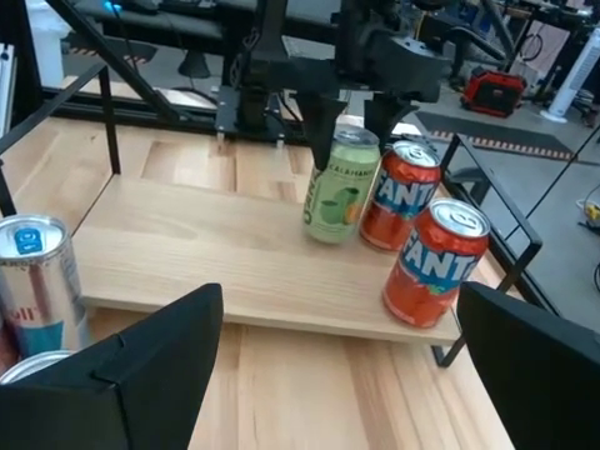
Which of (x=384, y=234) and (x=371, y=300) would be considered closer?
(x=371, y=300)

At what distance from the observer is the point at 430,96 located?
38.7 cm

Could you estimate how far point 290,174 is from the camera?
26.57 inches

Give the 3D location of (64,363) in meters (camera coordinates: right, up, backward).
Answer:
(-0.037, -0.022, -0.064)

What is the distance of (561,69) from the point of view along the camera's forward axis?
3.850 metres

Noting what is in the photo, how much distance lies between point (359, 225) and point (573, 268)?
2070 mm

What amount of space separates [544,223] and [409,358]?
2357 mm

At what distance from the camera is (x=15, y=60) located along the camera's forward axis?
605 mm

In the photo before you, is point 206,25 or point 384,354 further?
point 206,25

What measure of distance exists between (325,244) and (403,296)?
12.3cm

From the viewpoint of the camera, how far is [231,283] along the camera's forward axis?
15.90 inches

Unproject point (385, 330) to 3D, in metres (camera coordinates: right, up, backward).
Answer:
(0.084, -0.103, -0.394)

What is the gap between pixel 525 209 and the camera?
2453 mm

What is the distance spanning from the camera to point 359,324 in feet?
1.294

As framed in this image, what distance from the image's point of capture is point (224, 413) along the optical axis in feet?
1.126

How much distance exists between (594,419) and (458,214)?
0.309m

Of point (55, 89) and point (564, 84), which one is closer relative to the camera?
point (55, 89)
